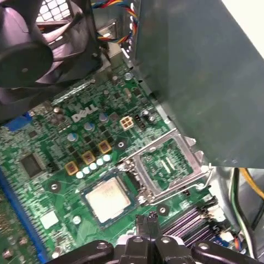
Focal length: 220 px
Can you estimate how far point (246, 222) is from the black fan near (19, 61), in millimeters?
The distance separating the black fan near (19, 61) and point (246, 222) is roughly 231 millimeters.
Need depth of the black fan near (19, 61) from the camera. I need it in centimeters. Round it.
The depth of the black fan near (19, 61) is 11 centimeters.
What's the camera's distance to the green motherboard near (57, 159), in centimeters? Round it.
The depth of the green motherboard near (57, 159) is 21 centimeters.
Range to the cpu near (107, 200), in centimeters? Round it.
Measured from the camera, the cpu near (107, 200) is 20 centimeters away.
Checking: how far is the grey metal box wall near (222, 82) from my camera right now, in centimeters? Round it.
The grey metal box wall near (222, 82) sits 11 centimeters from the camera.
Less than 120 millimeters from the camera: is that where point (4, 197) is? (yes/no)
no
